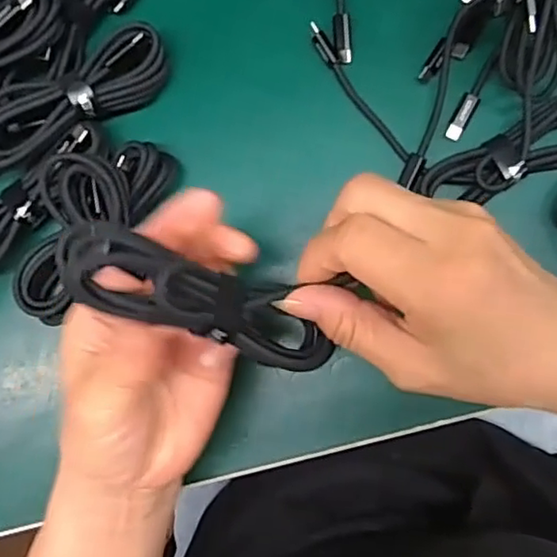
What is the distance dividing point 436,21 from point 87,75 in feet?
0.629

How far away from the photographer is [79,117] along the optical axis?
33.9 centimetres

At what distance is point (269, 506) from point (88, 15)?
322mm

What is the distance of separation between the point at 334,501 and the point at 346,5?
0.985 ft

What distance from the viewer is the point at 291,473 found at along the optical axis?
0.418 m

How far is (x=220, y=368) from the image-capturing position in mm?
279

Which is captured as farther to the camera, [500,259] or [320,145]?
[320,145]

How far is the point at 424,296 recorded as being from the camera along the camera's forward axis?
200 mm

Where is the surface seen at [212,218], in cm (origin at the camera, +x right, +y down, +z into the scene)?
(-2.6, -2.5, 25.4)

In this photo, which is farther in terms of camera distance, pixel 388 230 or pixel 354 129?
pixel 354 129

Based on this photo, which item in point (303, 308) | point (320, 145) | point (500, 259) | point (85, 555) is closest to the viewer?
point (500, 259)

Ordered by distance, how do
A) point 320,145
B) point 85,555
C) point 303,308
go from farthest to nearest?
point 320,145
point 85,555
point 303,308

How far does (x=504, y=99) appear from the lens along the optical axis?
336 mm

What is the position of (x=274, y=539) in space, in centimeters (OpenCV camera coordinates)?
(-0.1, 16.6, 39.3)

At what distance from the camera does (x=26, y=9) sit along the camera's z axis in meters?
0.322

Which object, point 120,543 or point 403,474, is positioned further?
point 403,474

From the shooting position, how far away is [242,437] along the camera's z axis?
35.3cm

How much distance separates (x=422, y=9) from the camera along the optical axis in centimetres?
33.3

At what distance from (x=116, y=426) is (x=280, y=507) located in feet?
0.645

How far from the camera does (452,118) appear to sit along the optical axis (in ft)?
1.092

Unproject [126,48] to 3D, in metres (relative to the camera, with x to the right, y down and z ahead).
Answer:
(-0.080, -0.124, 0.337)

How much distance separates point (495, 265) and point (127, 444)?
0.160 m

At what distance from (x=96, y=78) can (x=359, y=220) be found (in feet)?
0.640
